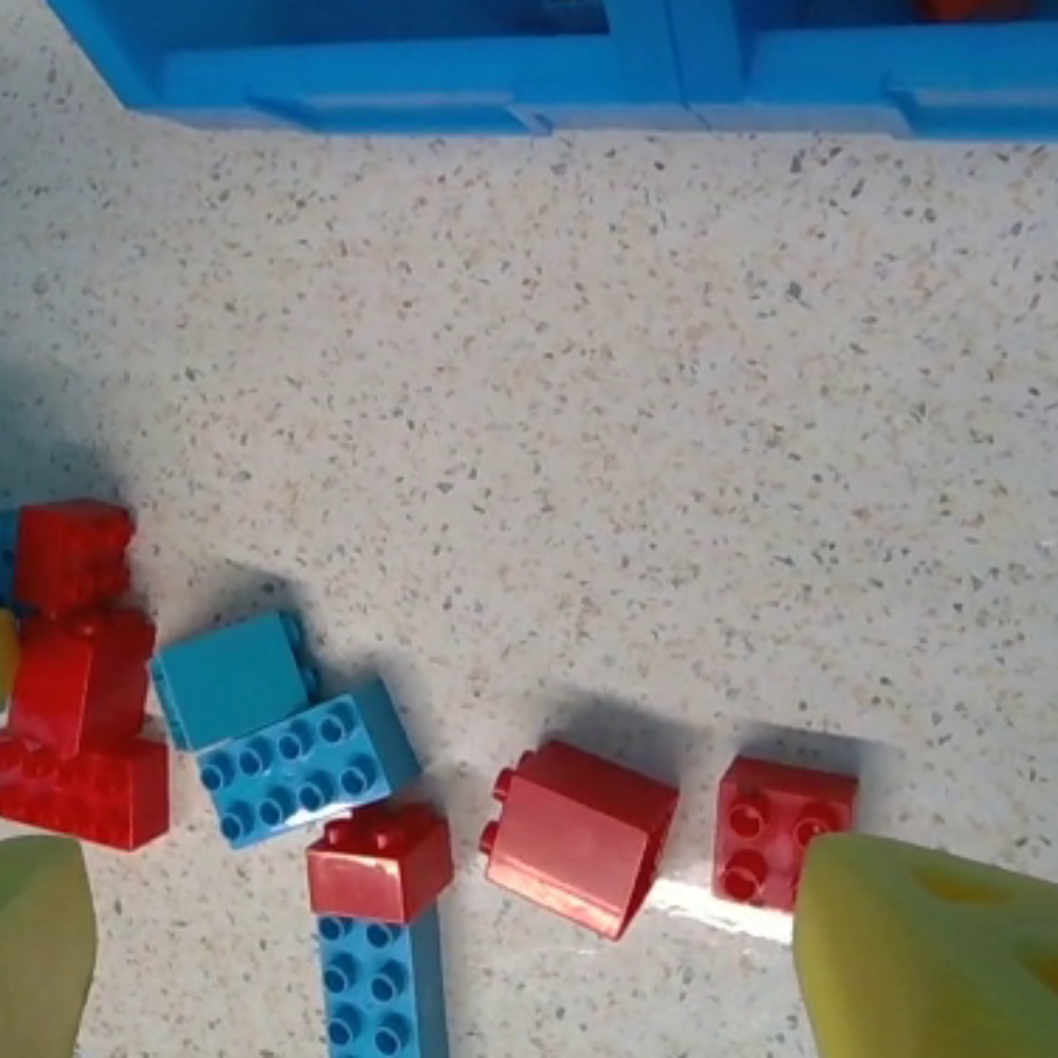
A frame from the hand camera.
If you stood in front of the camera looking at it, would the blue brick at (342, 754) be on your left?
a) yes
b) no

b) no

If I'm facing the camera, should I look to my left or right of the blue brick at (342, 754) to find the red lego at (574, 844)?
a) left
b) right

a) left

